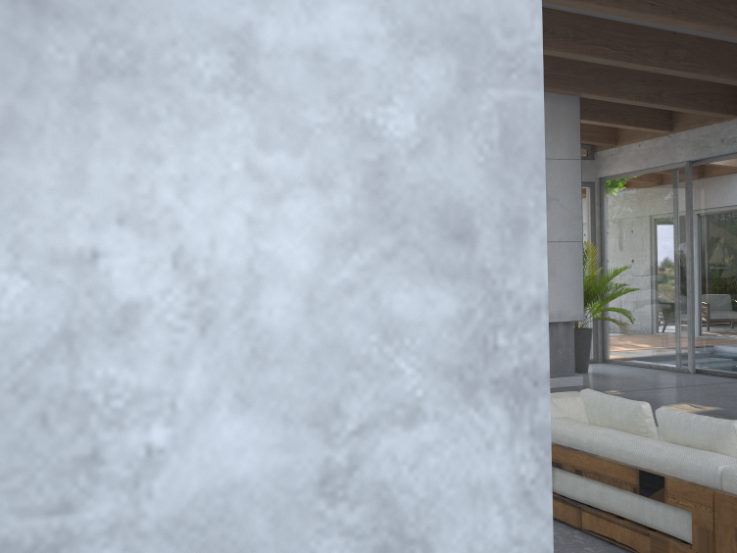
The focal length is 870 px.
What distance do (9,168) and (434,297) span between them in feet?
0.98

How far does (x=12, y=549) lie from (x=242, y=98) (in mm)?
321

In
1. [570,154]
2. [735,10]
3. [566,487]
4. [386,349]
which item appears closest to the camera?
[386,349]

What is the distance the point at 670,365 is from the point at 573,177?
315 centimetres

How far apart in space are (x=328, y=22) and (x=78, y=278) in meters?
0.24

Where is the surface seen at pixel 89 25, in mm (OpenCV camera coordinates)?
(-174, -156, 540)

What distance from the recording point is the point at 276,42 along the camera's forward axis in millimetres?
586

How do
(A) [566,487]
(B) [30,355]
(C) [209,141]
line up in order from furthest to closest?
(A) [566,487] → (C) [209,141] → (B) [30,355]

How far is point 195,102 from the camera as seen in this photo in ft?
1.85

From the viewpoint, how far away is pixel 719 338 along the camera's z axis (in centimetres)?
1111

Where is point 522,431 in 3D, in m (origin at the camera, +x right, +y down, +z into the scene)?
(0.12, 0.12, 0.66)

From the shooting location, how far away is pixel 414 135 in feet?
2.05

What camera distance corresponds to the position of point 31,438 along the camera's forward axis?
523mm

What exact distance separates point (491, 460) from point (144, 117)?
0.35m

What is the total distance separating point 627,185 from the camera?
41.2ft

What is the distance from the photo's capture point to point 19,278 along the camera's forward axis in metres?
0.52

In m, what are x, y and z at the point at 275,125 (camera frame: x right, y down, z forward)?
(-0.06, -0.10, 0.59)

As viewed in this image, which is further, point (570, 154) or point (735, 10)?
point (570, 154)

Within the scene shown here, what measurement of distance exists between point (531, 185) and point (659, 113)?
11.6 metres

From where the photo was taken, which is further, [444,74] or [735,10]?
[735,10]

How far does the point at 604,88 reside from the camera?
9882 mm

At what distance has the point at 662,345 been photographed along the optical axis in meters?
12.0

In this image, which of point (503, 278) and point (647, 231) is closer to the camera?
point (503, 278)
